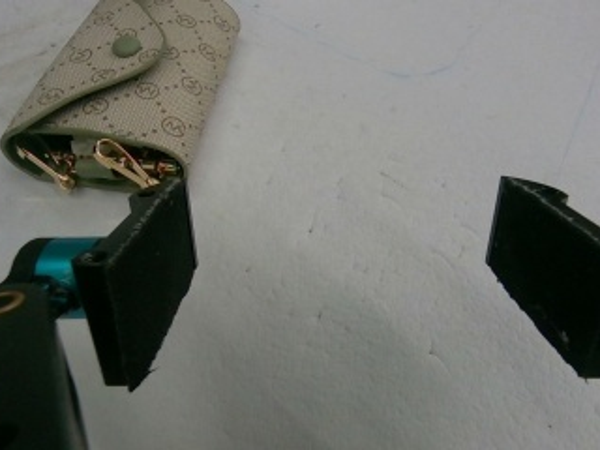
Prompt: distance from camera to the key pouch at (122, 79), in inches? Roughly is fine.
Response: 6 in or so.

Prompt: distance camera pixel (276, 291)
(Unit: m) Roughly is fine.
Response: Roughly 0.14 m from the viewpoint.

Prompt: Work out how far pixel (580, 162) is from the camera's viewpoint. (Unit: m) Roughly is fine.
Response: About 0.19 m.

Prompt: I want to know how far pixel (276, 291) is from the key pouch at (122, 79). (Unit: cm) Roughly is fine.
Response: Close to 9 cm.

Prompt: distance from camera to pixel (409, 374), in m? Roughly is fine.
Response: Depth: 0.13 m.

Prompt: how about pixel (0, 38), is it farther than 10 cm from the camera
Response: Yes.

